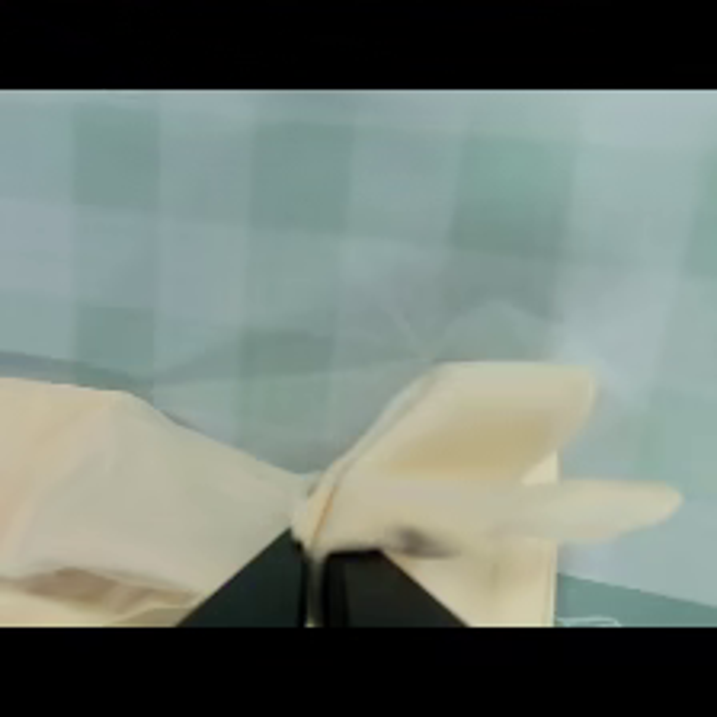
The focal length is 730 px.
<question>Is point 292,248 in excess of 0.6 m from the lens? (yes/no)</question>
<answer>No.</answer>
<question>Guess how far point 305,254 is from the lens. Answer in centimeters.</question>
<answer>About 28.9 cm.</answer>
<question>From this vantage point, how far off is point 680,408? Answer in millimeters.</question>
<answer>About 265 mm.</answer>
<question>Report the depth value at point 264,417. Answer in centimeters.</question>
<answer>About 31.5 cm.</answer>
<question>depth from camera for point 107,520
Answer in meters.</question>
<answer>About 0.296 m.</answer>
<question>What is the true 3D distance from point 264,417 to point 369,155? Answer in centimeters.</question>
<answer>About 11.6 cm.</answer>
